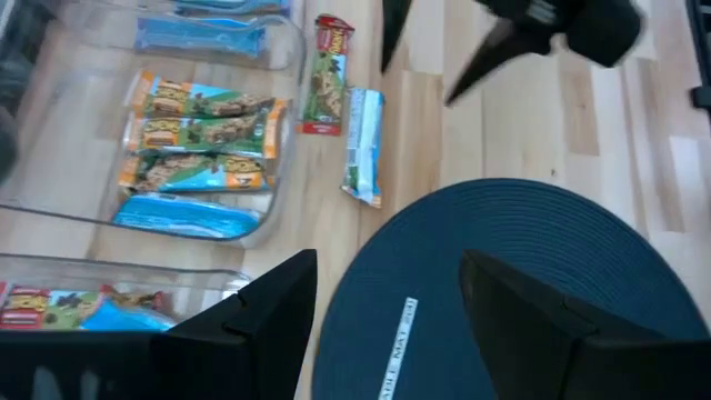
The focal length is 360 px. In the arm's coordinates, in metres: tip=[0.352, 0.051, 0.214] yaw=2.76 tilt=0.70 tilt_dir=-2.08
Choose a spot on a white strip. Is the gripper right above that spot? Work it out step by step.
White strip: at (411, 303)
Spot straight below the gripper: (344, 310)
Offset right in the picture ≈ 0.060 m
Offset up in the picture ≈ 0.006 m
Picture right, in the arm's axes = (cos(yaw), sin(yaw)) = (cos(2.76), sin(2.76)) = (-0.928, 0.372)
Picture up, in the arm's axes = (-sin(yaw), cos(yaw)) = (-0.372, -0.928)
Move = offset right × picture right + offset up × picture up = 0.060 × (-0.928, 0.372) + 0.006 × (-0.372, -0.928) = (-0.058, 0.017) m
Goal = tip + move = (0.352, 0.051) + (-0.058, 0.017) = (0.294, 0.068) m
Distance to move = √((-0.058)² + 0.017²) = 0.060 m
Lined up (within 0.02 m)? 0.060 ≥ 0.02, so no
